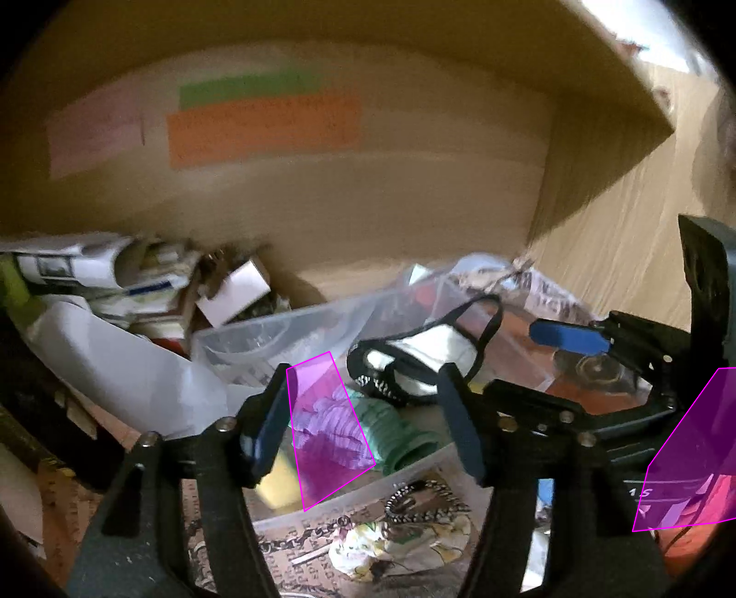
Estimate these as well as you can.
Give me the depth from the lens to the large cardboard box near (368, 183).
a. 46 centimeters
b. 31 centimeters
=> b
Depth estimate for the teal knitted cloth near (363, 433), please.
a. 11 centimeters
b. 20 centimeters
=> b
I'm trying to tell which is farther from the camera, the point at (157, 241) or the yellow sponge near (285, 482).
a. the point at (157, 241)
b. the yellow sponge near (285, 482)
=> a
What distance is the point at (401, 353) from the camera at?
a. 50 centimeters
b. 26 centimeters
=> b
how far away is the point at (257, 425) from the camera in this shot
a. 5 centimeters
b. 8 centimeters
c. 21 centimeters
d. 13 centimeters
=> b
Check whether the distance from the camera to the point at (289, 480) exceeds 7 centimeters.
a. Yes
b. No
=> a
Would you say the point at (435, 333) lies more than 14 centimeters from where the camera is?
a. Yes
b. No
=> a
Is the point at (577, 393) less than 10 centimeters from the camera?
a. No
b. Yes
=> a
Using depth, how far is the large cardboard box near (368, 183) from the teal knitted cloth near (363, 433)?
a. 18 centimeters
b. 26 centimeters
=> b
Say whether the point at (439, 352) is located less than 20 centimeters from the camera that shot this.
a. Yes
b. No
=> b
